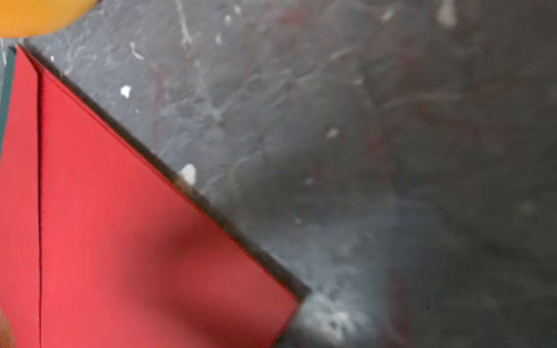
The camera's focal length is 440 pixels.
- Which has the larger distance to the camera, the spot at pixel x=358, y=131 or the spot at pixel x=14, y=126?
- The spot at pixel x=14, y=126 is the more distant one.
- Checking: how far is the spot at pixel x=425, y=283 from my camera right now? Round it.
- I'd say 0.08 meters.
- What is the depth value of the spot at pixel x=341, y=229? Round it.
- Close to 0.09 meters.
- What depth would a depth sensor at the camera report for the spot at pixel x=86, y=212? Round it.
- Looks like 0.12 meters.
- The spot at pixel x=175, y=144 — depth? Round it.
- 0.10 meters from the camera.
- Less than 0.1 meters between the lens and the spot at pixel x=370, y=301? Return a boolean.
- True
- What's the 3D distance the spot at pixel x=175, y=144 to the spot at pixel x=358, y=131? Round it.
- Looks like 0.04 meters.
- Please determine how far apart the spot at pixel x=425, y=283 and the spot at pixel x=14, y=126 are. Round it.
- The distance is about 0.13 meters.
